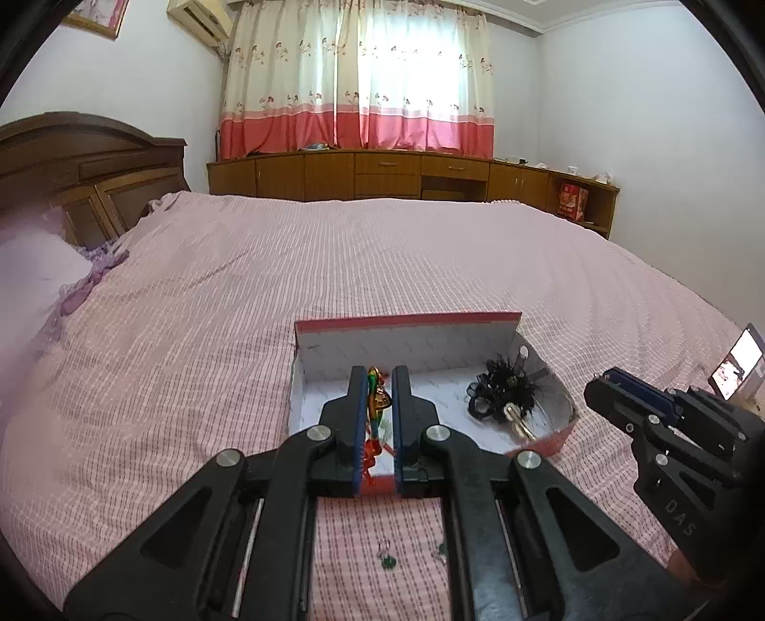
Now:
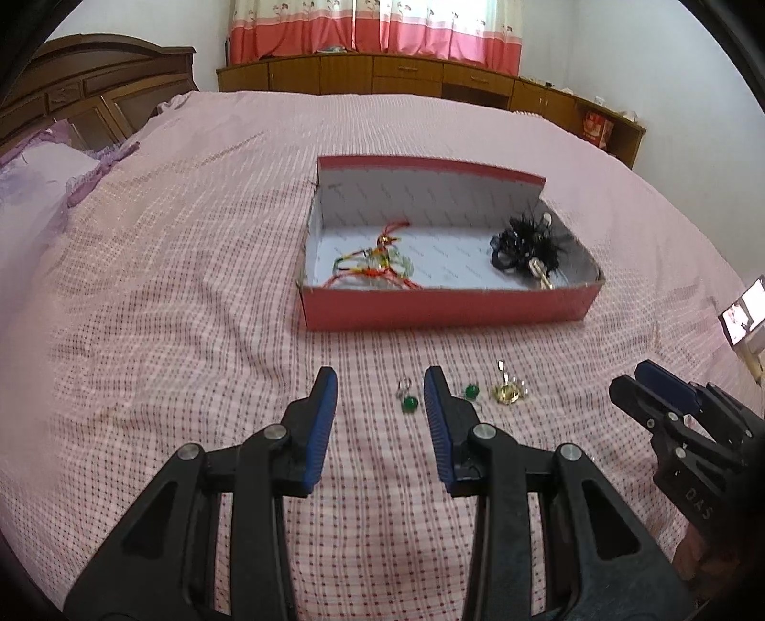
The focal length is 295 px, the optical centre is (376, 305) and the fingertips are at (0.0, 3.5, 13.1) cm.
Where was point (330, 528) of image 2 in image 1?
out of view
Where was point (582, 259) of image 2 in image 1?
[557, 394]
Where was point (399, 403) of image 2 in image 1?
[380, 561]
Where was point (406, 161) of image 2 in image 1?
[382, 320]
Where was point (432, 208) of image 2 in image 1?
[409, 357]
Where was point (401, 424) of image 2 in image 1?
[382, 579]
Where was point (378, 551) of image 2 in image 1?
out of view
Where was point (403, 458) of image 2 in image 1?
[384, 604]
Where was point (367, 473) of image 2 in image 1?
[355, 615]
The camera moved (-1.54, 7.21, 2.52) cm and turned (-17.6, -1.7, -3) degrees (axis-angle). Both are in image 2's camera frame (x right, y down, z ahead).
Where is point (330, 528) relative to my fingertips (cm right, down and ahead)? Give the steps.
Match in image 1: out of view, so can't triangulate
Depth by eye ≈ 12.2 cm
Right of the camera ≈ -2.5 cm
Down from the camera ≈ 11.9 cm
Offset = (right, down, depth) - fingertips = (-2.5, 11.9, 12.2) - (0.0, 3.5, 13.1) = (-2.5, 8.4, -0.9) cm
Between the fingers? no
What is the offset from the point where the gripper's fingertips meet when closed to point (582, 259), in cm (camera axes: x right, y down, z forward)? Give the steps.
Match in image 1: (557, 394)
Lens distortion: too large to triangulate
Depth by eye ≈ 25.6 cm
Right of the camera ≈ 22.0 cm
Down from the camera ≈ -4.9 cm
Offset = (right, down, depth) - fingertips = (22.0, -4.9, 25.6) - (0.0, 3.5, 13.1) = (22.0, -8.4, 12.5) cm
Between the fingers? no
